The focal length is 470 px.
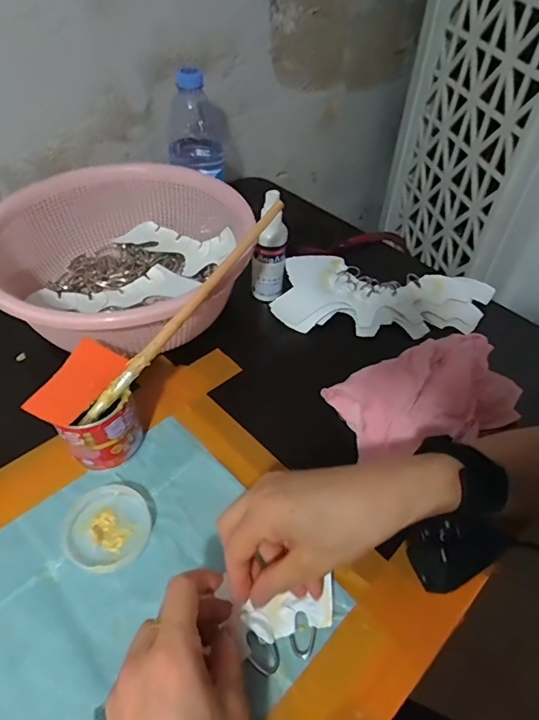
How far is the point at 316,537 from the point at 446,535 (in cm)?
9.7

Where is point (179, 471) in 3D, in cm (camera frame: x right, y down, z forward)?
(-7.9, 9.7, 41.1)

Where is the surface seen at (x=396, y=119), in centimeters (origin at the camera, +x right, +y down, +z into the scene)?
(23.9, -45.1, 88.5)

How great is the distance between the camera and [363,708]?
0.304 meters

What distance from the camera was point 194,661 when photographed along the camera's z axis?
24.3 cm

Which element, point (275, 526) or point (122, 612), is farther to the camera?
point (122, 612)

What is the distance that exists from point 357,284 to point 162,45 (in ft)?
1.294

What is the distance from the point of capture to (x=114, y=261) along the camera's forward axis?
1.940 feet

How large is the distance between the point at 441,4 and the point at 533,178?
35.4 cm

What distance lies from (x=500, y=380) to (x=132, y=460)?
360 mm

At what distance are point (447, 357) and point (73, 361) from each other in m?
0.339

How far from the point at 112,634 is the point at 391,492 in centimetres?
21.7

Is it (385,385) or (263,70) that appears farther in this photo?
(263,70)

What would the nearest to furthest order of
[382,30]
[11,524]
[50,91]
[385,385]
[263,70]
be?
1. [11,524]
2. [385,385]
3. [50,91]
4. [263,70]
5. [382,30]

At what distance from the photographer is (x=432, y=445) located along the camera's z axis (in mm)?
335

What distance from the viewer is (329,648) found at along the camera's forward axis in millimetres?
329

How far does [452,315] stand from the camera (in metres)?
0.541

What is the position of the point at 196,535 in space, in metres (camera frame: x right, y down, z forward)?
(-0.058, 0.141, 0.379)

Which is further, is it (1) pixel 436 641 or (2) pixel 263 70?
(2) pixel 263 70

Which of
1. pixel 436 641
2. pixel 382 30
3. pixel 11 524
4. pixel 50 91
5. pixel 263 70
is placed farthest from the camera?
pixel 382 30

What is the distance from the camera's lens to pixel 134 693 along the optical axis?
0.768 feet

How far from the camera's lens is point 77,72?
0.527 metres

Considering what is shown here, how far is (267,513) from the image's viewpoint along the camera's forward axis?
0.291 meters
